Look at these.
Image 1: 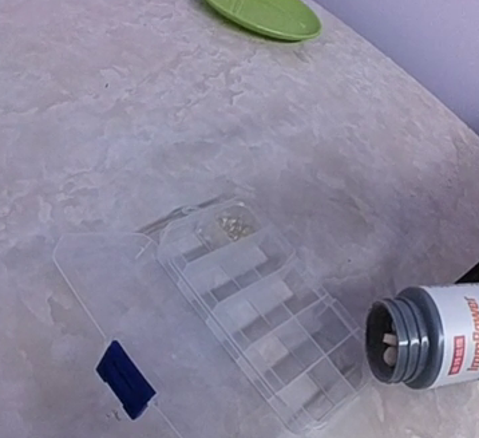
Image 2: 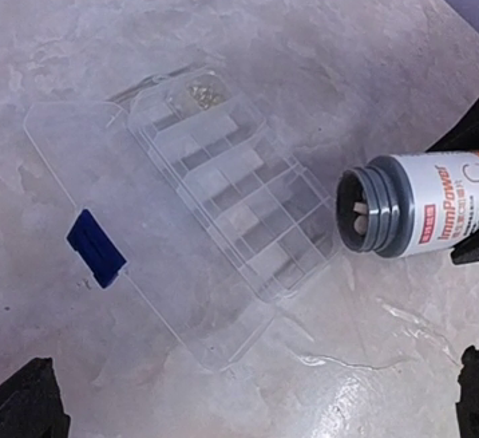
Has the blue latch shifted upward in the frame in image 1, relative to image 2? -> no
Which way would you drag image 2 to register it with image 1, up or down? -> down
